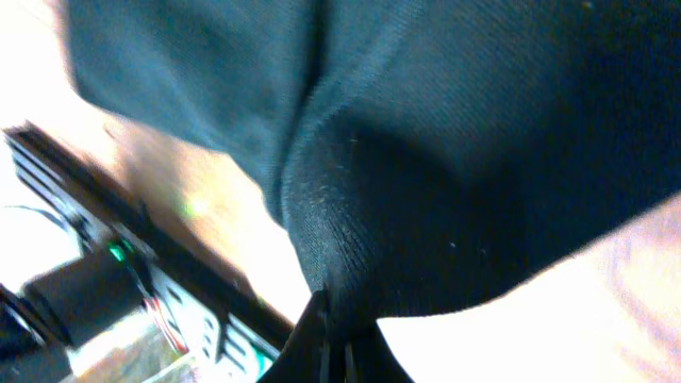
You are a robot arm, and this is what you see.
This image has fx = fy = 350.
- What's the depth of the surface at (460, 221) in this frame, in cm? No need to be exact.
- Maybe 12 centimetres.
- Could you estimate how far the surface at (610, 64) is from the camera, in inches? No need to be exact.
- It's roughly 4 inches from the lens.
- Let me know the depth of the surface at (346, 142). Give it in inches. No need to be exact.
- Looks like 5 inches.
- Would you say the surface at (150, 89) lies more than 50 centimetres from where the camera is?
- no
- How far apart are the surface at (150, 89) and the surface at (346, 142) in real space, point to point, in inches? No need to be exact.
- About 6 inches, straight-line.
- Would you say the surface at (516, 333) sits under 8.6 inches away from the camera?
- yes
